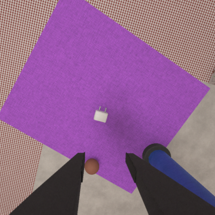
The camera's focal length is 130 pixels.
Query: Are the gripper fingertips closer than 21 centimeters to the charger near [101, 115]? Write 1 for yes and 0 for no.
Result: 0
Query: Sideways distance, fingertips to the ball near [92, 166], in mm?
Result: left: 13
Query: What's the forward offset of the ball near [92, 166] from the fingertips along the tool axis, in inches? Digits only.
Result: 10.7
